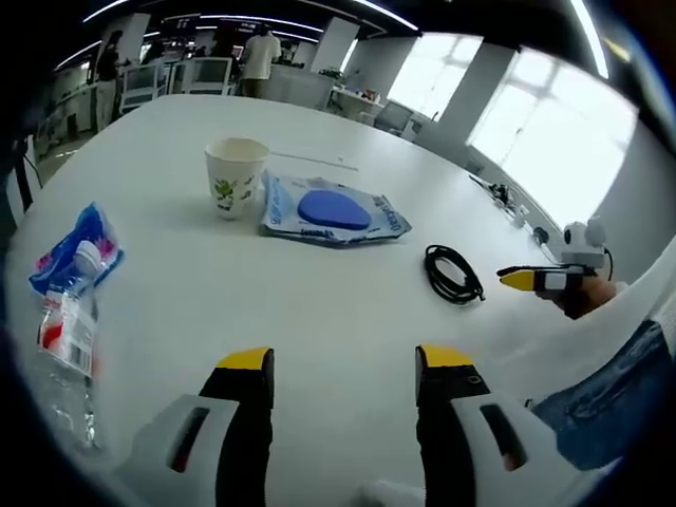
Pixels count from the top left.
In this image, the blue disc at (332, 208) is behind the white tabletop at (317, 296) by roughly 9.2 centimeters.
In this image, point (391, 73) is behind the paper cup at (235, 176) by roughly 339.5 centimeters.
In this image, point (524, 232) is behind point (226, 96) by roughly 25.8 centimeters.
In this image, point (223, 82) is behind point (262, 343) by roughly 136.9 centimeters.
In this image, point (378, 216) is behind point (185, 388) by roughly 24.2 centimeters.
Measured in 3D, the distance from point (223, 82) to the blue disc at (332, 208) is 240.0 centimeters.
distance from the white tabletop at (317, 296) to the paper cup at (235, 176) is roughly 14.9 centimeters
